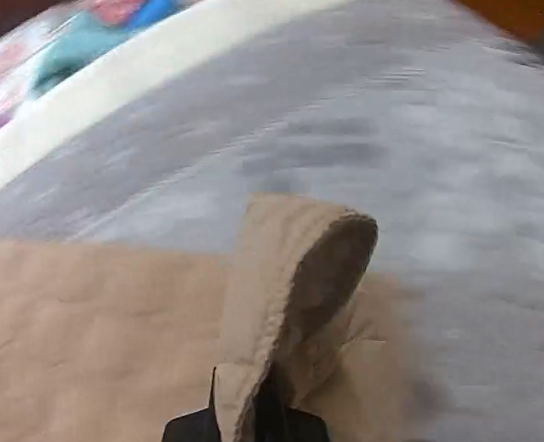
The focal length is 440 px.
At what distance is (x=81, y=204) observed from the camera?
33.3cm

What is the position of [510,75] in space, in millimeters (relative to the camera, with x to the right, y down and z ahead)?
(171, -107, 268)

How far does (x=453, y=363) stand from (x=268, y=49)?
0.998 ft

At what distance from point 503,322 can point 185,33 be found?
1.468ft

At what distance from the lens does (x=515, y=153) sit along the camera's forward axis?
23.1 cm

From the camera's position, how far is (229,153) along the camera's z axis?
0.30 meters

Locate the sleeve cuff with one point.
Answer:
[300, 281]

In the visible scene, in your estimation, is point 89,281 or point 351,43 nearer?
point 89,281

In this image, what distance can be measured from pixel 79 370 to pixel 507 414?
0.775ft

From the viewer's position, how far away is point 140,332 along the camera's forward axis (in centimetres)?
23.9

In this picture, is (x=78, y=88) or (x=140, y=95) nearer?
(x=140, y=95)

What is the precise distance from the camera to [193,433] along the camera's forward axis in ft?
0.27

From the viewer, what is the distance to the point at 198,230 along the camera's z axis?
271 millimetres

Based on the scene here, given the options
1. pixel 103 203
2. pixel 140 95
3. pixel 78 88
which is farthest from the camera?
pixel 78 88

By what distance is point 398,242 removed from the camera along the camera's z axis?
0.731ft

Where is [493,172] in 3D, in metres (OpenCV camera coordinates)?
(0.127, -0.030, 0.229)

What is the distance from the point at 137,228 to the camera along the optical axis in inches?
11.44
